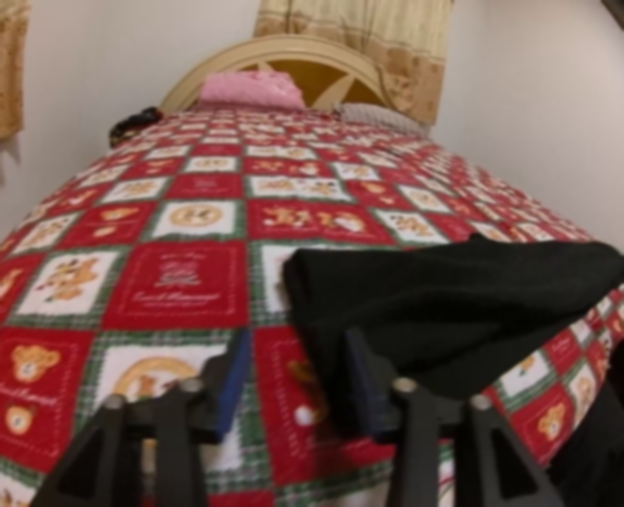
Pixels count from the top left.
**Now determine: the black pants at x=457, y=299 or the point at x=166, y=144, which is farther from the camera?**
the point at x=166, y=144

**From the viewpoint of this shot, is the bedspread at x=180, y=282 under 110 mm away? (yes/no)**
no

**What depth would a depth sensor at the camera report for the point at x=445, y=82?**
1712 mm

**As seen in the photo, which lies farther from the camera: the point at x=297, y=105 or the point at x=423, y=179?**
the point at x=297, y=105

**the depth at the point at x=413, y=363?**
134 mm

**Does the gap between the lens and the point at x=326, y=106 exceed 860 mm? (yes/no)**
yes

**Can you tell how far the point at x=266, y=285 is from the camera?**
186 mm

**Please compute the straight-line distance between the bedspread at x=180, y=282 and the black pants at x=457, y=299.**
188 mm

